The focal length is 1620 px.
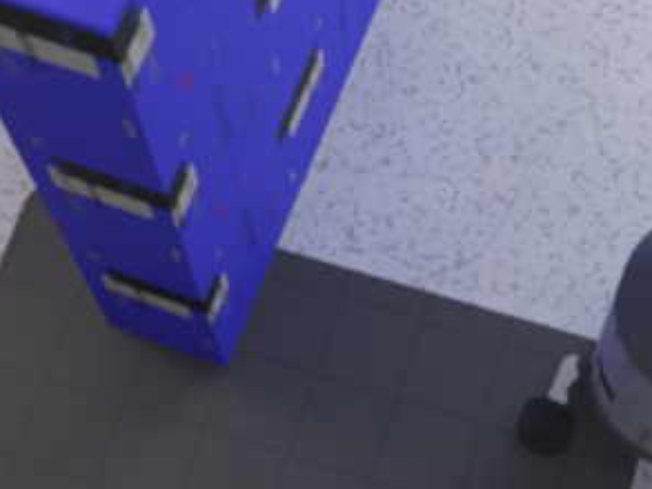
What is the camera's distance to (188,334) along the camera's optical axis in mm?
645

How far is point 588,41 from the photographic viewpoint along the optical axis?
0.719 metres

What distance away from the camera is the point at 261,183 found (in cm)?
62.1

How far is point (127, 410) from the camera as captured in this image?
0.667 metres

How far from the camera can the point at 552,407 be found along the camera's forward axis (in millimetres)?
656

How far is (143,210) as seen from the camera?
1.710ft

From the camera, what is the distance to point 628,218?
0.687m

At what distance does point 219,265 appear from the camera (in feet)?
1.964

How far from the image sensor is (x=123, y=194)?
0.514 metres

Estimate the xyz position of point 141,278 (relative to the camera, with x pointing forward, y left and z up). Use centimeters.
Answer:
(59.7, 6.8, -1.3)
